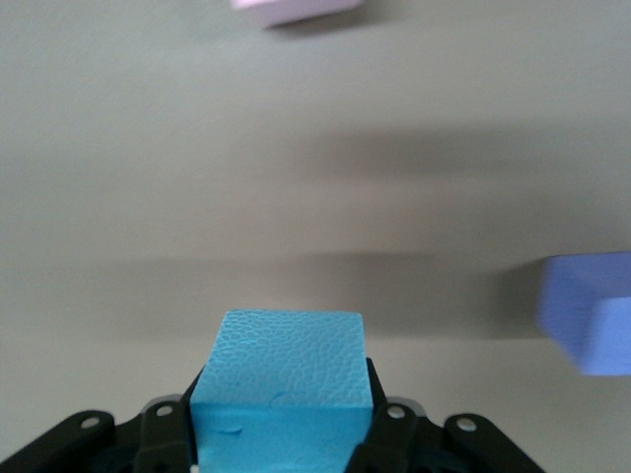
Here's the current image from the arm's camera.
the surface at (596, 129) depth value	0.242 metres
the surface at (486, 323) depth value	0.300 metres
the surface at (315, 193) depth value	0.267 metres
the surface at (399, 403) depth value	0.119 metres
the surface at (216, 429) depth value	0.117 metres
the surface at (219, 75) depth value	0.241 metres
